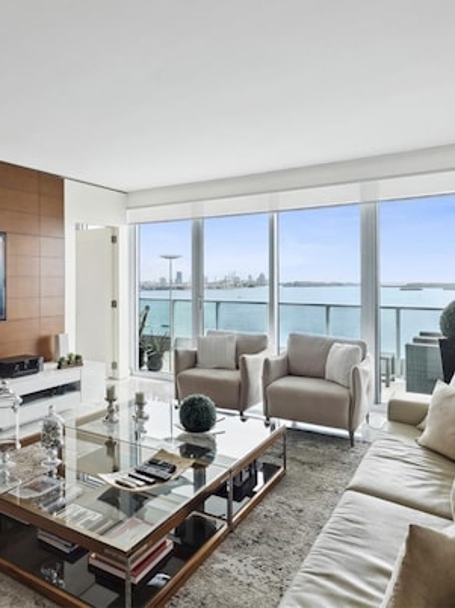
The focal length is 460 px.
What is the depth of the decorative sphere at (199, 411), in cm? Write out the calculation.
Edges: (197, 394), (197, 433)
Physical size: about 25.7 cm
Size in pixels = 433 - 394 = 39 px
Distance from the camera = focal length * physical size / size in pixels = 460 * 25.7 / 39 = 303.1 cm
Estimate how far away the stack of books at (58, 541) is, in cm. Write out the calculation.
Edges: (37, 532), (78, 550)
Physical size: about 21.3 cm
Size in pixels = sqrt((78 - 37)^2 + (550 - 532)^2) = 45 px
Distance from the camera = focal length * physical size / size in pixels = 460 * 21.3 / 45 = 217.7 cm
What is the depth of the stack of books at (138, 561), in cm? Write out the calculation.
Edges: (88, 564), (174, 545)
Physical size: about 38.0 cm
Size in pixels = sqrt((174 - 88)^2 + (564 - 545)^2) = 88 px
Distance from the camera = focal length * physical size / size in pixels = 460 * 38.0 / 88 = 198.6 cm
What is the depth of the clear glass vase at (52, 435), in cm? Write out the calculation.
Edges: (54, 406), (50, 470)
Physical size: about 35.5 cm
Size in pixels = sqrt((54 - 50)^2 + (470 - 406)^2) = 64 px
Distance from the camera = focal length * physical size / size in pixels = 460 * 35.5 / 64 = 255.2 cm
